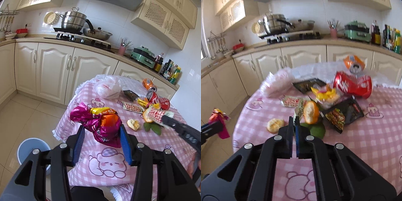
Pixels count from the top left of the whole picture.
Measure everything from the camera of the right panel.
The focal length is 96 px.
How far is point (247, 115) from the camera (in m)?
0.22
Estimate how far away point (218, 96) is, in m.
0.98
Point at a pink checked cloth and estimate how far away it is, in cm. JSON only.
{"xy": [363, 139], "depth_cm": 12.6}
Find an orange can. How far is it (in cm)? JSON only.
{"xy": [354, 64], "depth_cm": 28.5}
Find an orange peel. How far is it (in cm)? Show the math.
Position in the image: (311, 112)
Edge pixels: (311, 100), (311, 124)
Apparent span = 124 − 100 = 24 px
True span ≈ 4.0 cm
Distance from the camera = focal length × true span / apparent span = 96 × 4.0 / 24 = 16.0 cm
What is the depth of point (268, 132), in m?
0.17
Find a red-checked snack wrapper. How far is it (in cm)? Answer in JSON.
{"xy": [290, 101], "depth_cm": 23.7}
